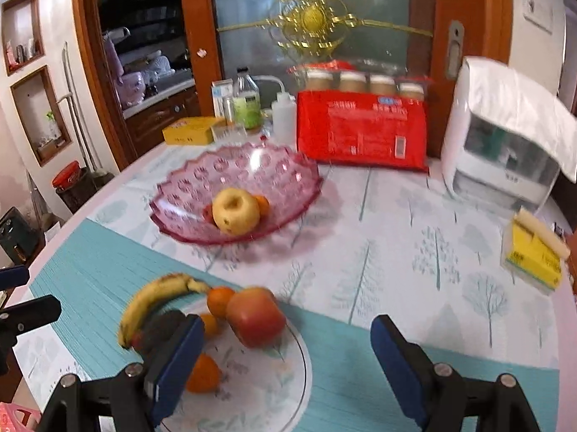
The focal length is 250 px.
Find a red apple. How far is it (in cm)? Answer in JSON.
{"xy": [256, 316], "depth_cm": 24.1}
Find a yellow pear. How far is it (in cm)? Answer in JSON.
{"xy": [236, 211], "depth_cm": 34.2}
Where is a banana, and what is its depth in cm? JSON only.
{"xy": [150, 299], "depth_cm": 29.4}
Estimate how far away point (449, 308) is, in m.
0.289
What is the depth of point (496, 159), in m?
0.332
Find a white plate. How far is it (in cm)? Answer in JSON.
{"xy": [254, 411], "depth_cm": 22.7}
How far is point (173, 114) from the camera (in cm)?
143.1
